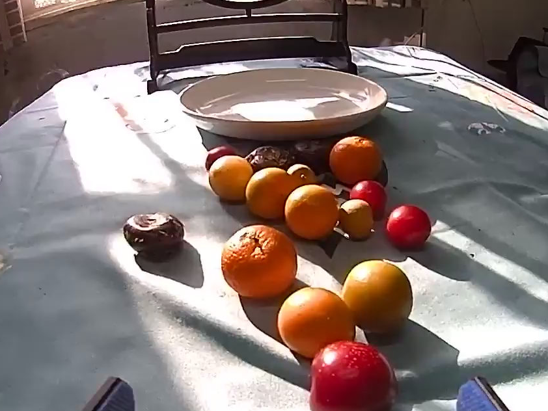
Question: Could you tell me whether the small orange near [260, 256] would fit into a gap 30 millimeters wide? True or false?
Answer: False.

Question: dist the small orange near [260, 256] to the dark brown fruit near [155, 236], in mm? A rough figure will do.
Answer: Around 81 millimeters.

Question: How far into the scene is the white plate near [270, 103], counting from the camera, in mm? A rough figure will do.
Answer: Around 491 millimeters.

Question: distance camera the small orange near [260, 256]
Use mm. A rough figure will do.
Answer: Around 219 millimeters.

